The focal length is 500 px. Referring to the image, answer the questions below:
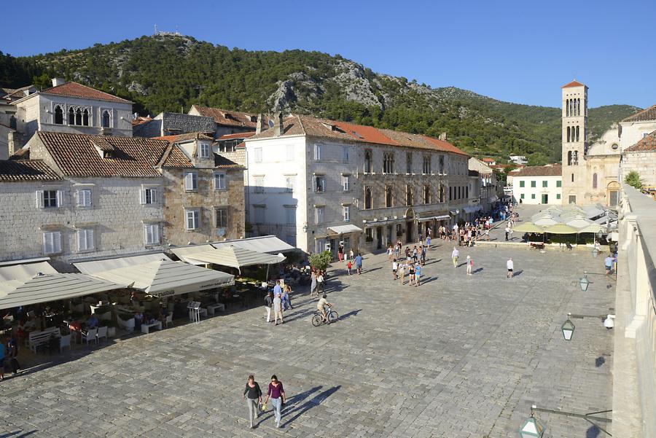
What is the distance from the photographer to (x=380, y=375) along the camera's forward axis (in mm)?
14539

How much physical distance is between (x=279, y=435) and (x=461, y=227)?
49.5 metres

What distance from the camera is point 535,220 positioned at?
4325 centimetres

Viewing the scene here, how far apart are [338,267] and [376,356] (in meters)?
19.0

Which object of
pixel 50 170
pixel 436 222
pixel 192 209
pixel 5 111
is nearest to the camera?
pixel 50 170

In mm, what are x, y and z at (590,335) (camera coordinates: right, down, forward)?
(9354, 4152, 17844)

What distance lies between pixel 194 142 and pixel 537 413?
877 inches

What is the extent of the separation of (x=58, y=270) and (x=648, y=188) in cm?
2507

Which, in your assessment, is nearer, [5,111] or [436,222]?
[5,111]

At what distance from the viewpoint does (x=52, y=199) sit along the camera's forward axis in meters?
22.4

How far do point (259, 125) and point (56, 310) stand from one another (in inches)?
878

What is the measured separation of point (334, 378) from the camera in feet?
47.2

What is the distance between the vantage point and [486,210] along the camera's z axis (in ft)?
260

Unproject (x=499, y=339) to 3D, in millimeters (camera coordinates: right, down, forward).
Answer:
(6143, 4304, 17938)

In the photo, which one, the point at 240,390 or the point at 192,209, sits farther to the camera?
the point at 192,209

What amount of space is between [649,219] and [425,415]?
669 centimetres

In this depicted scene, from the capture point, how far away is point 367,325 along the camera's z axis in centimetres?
2000

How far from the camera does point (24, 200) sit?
2150cm

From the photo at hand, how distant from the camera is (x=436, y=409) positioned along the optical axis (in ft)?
40.4

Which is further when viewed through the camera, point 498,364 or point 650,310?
point 498,364

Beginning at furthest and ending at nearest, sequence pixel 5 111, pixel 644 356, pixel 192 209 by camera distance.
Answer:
pixel 5 111
pixel 192 209
pixel 644 356

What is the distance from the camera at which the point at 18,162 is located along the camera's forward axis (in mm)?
22172

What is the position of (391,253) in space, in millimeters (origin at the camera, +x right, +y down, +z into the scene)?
(4678, 2542, 37188)
